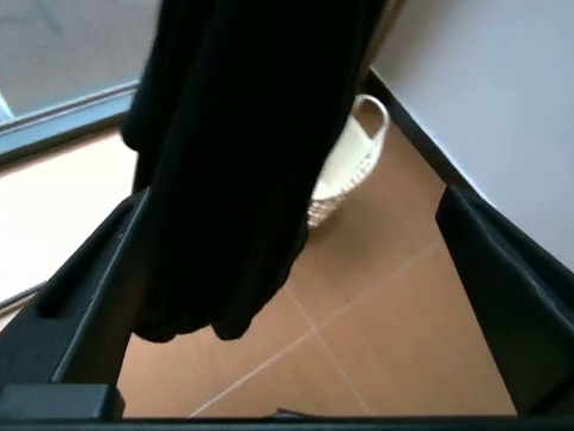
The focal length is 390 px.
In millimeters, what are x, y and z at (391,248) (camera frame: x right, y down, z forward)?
(369, 116, 1408)

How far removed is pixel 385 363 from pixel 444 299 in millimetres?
337

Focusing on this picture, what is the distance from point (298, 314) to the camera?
1211 millimetres

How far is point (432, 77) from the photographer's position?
1.40m

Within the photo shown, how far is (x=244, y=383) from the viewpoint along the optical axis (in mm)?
1081

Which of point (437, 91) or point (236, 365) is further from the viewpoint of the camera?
point (437, 91)

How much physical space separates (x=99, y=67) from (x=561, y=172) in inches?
57.30

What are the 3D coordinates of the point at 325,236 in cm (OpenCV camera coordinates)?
(13.0, 7.0, 135.2)

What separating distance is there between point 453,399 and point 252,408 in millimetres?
624

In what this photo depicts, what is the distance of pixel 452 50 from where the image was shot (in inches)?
51.48

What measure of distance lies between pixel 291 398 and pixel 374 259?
1.775 feet

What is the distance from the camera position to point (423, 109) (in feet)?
4.90

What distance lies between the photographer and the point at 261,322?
3.834 feet

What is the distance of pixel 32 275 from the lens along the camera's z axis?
1.03 meters

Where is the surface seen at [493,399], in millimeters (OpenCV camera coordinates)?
(650, 581, 1252)

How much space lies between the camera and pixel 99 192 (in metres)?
1.18

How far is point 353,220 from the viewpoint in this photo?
55.49 inches

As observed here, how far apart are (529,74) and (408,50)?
41.5 centimetres

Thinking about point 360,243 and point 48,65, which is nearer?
point 48,65

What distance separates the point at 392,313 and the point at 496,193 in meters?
0.58
